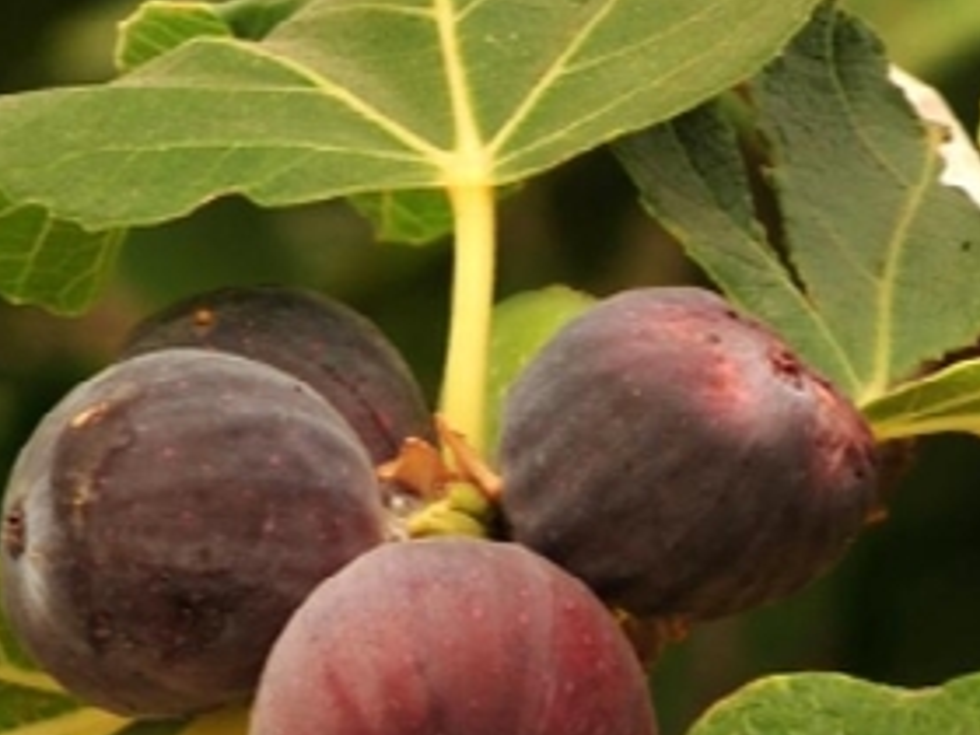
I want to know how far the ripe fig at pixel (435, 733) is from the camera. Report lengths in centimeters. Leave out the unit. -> 53.2
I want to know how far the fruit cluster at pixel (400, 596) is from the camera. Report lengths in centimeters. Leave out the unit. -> 53.9
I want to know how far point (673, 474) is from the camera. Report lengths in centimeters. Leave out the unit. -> 56.3
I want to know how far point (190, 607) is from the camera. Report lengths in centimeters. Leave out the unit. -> 56.1
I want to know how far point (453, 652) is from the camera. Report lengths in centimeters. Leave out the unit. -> 53.4
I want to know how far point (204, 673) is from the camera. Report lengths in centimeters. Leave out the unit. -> 56.7
